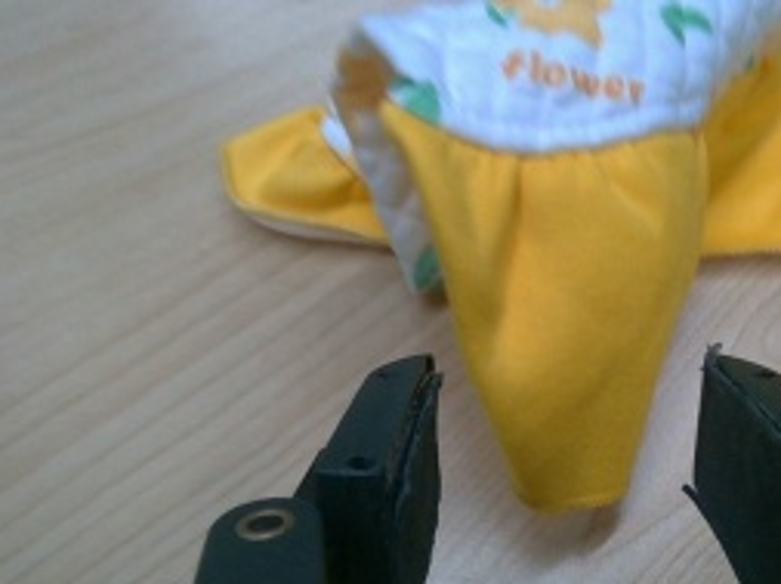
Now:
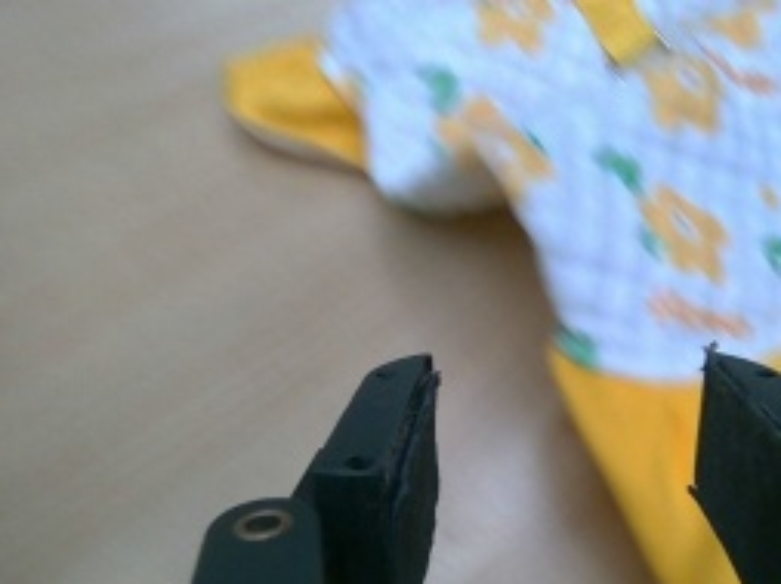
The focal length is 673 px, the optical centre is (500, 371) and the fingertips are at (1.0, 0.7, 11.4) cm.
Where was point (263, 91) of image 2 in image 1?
[268, 175]
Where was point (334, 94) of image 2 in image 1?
[348, 170]
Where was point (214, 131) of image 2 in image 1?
[223, 223]
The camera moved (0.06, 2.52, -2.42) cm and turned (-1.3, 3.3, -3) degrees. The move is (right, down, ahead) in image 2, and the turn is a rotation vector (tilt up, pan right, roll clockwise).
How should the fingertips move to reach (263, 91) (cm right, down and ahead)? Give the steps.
Match in image 1: (268, 175)
Lens distortion: small
Without the rotation = (268, 175) rotated by (1.3, -3.3, 3) degrees = (233, 141)
Disparity in y = 141 - 91 = 50 px
Pixels from centre = 141 - 371 = -230 px
Depth = (focal length · move down - pixels from centre · move ahead) / disparity = (673 · 2.52 - (-230) · (-2.42)) / 50 = (1695.96 - 556.6) / 50 = 1139.36 / 50 = 22.8 cm
Right of the camera = (x - centre x) · depth / focal length = (263 - 500) · 22.8 / 673 = -8.0 cm
Down from the camera = (y - centre y) · depth / focal length = (91 - 371) · 22.8 / 673 = -9.5 cm
From the fingertips = (right, down, depth) - fingertips = (-8.0, -9.5, 22.8) - (1.0, 0.7, 11.4) = (-9.0, -10.2, 11.4) cm
If I closed now, would that point be between the fingertips? no
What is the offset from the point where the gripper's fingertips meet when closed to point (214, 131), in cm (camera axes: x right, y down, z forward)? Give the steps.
Match in image 1: (223, 223)
Lens distortion: small
Without the rotation = (223, 223) rotated by (1.3, -3.3, 3) degrees = (184, 187)
Disparity in y = 187 - 131 = 56 px
Pixels from centre = 187 - 371 = -184 px
Depth = (focal length · move down - pixels from centre · move ahead) / disparity = (673 · 2.52 - (-184) · (-2.42)) / 56 = (1695.96 - 445.28) / 56 = 1250.68 / 56 = 22.3 cm
Right of the camera ≈ -9.6 cm
Down from the camera ≈ -8.0 cm
From the fingertips = (right, down, depth) - fingertips = (-9.6, -8.0, 22.3) - (1.0, 0.7, 11.4) = (-10.6, -8.7, 10.9) cm
If I closed now, would that point be between the fingertips? no
